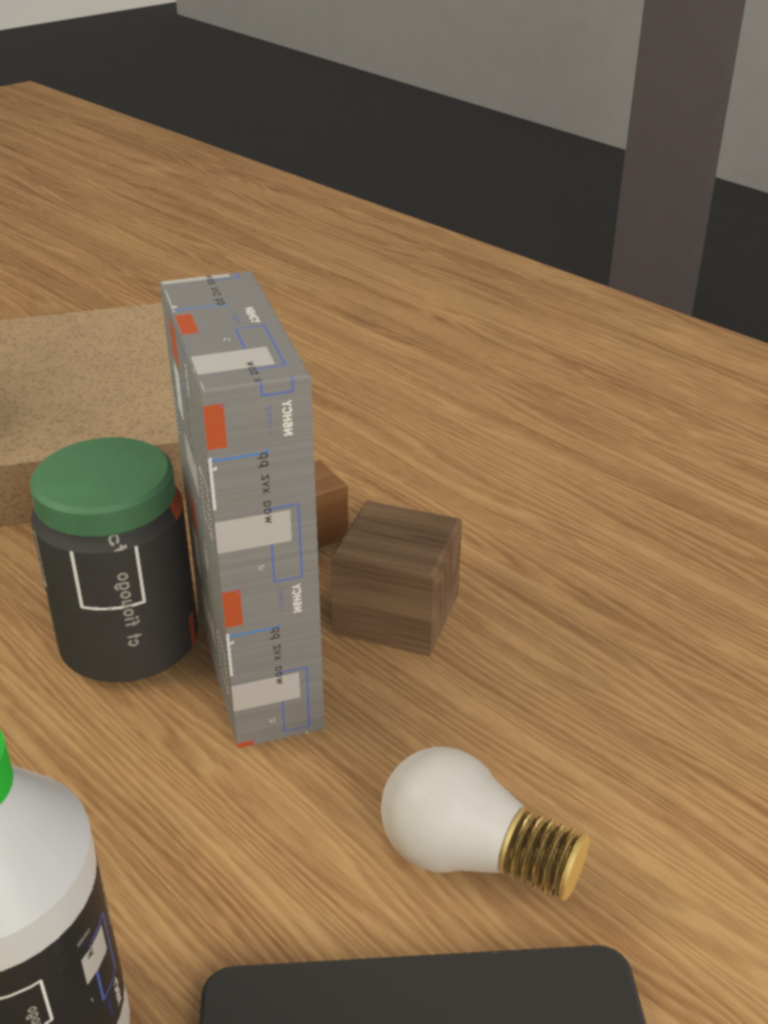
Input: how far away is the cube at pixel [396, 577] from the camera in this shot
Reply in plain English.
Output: 511 mm or so.
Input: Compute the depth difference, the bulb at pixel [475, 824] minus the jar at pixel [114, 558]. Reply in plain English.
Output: Roughly -65 mm.
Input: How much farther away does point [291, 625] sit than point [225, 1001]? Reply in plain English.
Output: By about 76 mm.
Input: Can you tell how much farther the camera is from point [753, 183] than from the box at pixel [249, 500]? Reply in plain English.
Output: 2789 mm.
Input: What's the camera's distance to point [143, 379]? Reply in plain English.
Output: The camera is 678 mm from point [143, 379].
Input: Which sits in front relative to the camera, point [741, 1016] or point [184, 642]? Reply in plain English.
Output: Point [741, 1016], by the look of it.
